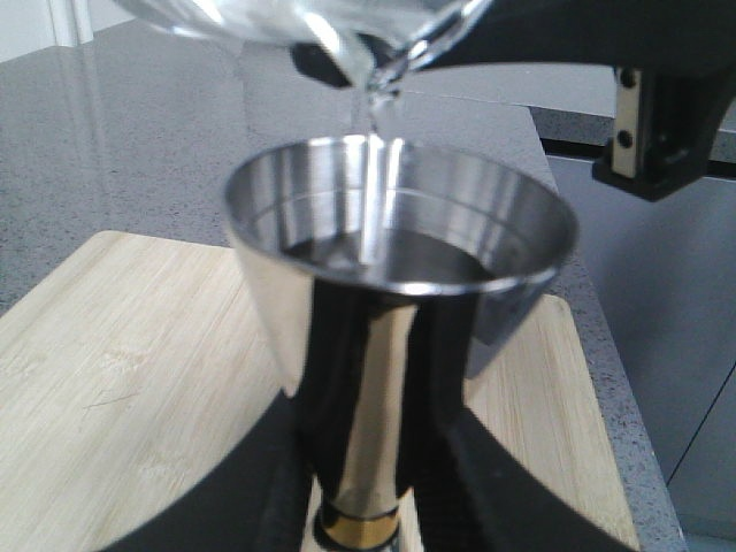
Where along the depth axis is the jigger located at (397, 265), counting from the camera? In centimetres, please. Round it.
Around 10 centimetres.
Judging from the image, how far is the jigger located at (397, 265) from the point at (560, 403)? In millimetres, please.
Around 191 millimetres.
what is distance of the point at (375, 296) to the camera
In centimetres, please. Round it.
Around 6 centimetres.
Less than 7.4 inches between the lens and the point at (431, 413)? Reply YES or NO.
YES.
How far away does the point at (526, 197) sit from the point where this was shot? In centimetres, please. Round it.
Around 9 centimetres.
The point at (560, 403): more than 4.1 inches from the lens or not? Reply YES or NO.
YES.
